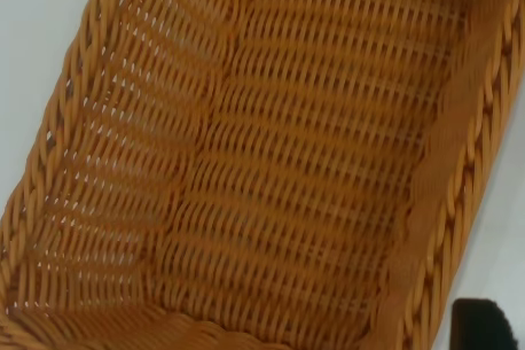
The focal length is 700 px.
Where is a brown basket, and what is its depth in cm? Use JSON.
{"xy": [228, 242], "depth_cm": 37.6}
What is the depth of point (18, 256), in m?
0.308
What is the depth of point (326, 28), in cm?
39.1
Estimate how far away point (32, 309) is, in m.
0.313
